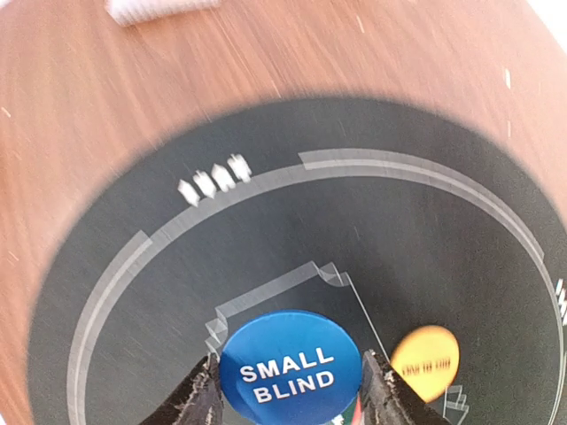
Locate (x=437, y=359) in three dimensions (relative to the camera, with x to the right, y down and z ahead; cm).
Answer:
(9.3, 9.3, 15.5)

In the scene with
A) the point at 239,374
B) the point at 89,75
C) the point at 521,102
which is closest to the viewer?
the point at 239,374

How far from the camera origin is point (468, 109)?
7.41 inches

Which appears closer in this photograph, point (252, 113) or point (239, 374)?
point (239, 374)

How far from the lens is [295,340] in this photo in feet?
0.293

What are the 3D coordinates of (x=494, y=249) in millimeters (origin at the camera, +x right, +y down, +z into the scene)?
(142, 27, 171)

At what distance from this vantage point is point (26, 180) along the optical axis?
0.517 feet

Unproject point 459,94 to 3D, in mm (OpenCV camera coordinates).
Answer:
(129, -87, 189)

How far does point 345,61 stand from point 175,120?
11.9 cm

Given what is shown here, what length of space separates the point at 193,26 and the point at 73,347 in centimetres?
23.4

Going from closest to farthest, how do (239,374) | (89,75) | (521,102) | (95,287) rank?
(239,374) → (95,287) → (89,75) → (521,102)

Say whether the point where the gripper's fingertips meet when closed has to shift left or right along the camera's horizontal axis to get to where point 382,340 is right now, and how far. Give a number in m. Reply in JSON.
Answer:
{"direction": "right", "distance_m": 0.053}

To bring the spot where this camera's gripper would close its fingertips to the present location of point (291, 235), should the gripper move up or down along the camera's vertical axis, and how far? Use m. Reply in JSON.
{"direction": "up", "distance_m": 0.041}

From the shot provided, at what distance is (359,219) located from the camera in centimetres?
16.7

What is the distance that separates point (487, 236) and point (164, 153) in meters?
0.214

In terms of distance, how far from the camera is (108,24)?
0.588 ft

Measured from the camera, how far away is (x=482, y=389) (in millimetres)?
156

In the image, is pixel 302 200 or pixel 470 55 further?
pixel 470 55

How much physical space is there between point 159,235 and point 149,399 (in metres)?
0.102

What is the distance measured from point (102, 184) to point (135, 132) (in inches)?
1.52

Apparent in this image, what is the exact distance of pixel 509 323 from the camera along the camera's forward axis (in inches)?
6.48

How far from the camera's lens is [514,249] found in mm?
173

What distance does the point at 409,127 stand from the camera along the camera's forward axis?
17.9cm

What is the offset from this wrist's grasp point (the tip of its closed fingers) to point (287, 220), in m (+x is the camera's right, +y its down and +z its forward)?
(-0.002, -0.049, 0.072)

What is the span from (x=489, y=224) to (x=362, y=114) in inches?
4.51

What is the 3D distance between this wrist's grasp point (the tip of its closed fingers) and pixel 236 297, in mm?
71

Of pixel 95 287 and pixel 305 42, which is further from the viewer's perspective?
pixel 305 42
